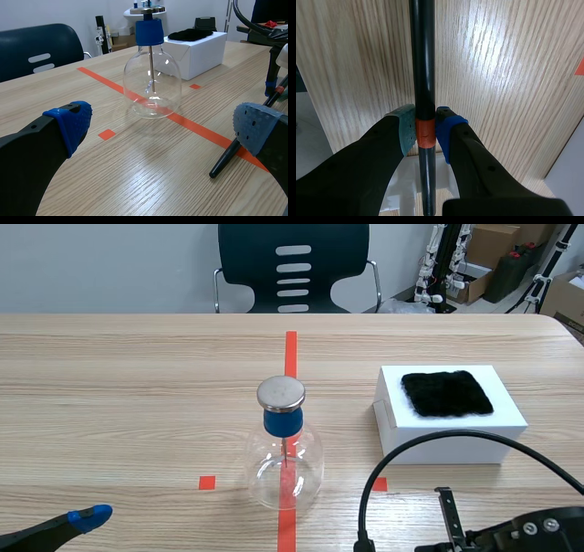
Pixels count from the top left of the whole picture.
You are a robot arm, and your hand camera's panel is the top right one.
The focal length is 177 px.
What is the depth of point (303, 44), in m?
0.091
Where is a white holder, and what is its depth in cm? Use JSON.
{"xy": [406, 180], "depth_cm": 13.8}
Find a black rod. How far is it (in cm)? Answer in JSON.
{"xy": [421, 63], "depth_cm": 8.6}
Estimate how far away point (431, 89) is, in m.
0.094
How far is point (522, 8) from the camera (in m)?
0.105
